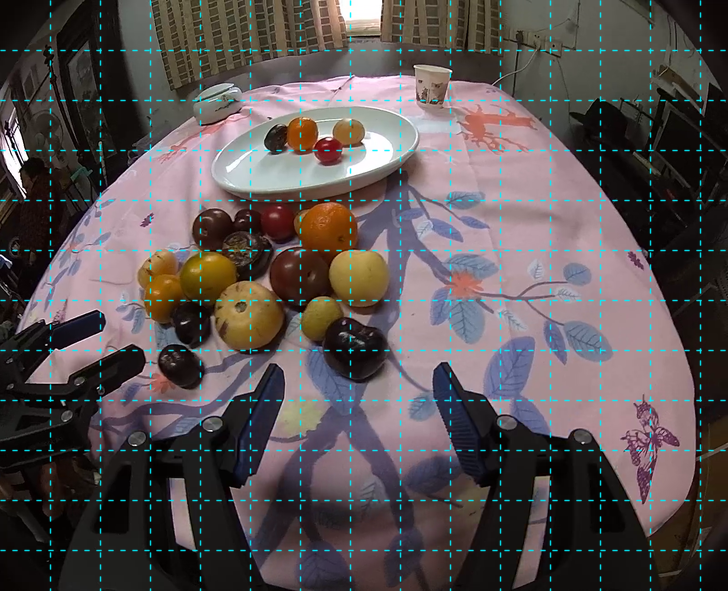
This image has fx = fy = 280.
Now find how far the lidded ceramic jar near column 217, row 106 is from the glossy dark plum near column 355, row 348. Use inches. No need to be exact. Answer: 27
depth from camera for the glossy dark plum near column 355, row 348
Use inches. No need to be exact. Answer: 6
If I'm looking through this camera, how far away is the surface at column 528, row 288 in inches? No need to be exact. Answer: 7
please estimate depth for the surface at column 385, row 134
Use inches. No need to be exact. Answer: 13
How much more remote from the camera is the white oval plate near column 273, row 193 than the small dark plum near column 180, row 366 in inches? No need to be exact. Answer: 3
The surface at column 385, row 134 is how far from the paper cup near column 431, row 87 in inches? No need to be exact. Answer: 8
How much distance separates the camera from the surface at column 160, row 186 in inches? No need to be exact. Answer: 14
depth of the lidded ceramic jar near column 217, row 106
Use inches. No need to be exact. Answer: 20
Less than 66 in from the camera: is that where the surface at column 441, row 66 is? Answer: Yes
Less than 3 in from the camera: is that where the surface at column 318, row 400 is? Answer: No
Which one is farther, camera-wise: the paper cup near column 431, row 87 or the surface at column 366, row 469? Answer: paper cup near column 431, row 87
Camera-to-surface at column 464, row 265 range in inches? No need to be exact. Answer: 8
